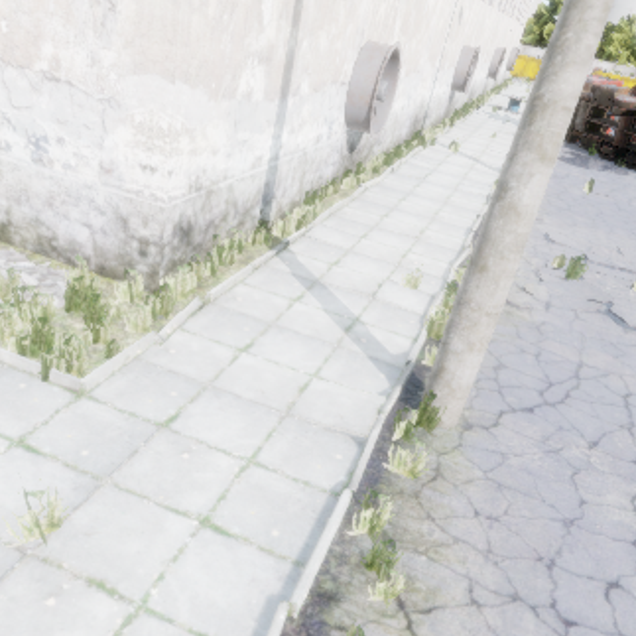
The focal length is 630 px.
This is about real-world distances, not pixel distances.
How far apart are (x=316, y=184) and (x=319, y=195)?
0.36 meters

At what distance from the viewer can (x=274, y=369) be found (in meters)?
7.97

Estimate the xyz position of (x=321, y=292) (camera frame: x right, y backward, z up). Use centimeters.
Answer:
(4, -1049, 37)

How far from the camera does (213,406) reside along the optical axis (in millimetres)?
6963

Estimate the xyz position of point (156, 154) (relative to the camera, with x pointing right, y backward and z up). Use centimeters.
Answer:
(-214, -840, 210)

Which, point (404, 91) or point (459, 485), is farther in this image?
point (404, 91)

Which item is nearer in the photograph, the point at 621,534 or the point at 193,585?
the point at 193,585

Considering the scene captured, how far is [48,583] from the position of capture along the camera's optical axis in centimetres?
447

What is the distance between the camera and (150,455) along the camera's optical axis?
6.00 metres

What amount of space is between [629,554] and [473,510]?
1.54 meters

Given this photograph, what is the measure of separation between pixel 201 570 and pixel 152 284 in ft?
16.9

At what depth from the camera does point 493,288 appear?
6.80 m

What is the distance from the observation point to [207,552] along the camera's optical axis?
506 centimetres

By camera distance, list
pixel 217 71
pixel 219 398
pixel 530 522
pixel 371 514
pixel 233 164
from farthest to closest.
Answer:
pixel 233 164
pixel 217 71
pixel 219 398
pixel 530 522
pixel 371 514

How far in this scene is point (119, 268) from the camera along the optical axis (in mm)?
9249

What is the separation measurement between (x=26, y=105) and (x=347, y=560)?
7.44 metres

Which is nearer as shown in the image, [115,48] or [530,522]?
[530,522]

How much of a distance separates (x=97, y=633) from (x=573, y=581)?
4.15 m

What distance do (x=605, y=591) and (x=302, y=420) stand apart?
3.39m

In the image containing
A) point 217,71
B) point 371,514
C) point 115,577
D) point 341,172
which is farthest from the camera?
point 341,172

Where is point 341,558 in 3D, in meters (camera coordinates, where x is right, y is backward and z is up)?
(0.20, -5.32, -2.11)

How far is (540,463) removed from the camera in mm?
7265

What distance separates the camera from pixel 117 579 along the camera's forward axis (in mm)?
4632
